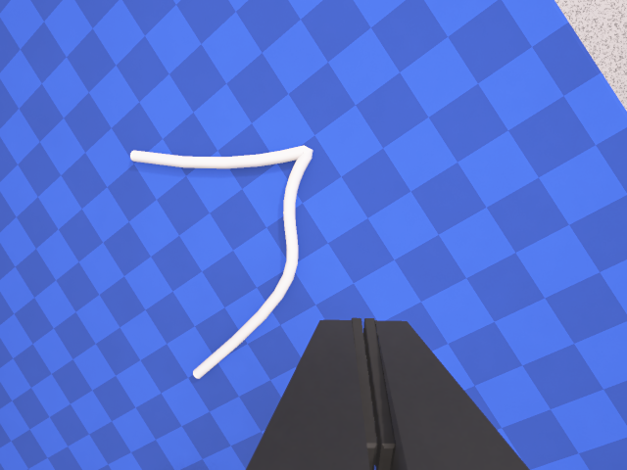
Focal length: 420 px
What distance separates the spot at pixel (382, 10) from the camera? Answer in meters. 0.18 meters
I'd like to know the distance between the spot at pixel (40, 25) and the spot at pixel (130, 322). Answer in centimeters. 18 centimeters
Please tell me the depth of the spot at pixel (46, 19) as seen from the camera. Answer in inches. 9 inches
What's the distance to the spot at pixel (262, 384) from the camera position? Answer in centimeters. 23 centimeters
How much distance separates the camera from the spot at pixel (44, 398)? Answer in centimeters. 29 centimeters
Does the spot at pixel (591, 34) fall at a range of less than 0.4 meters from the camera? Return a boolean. false
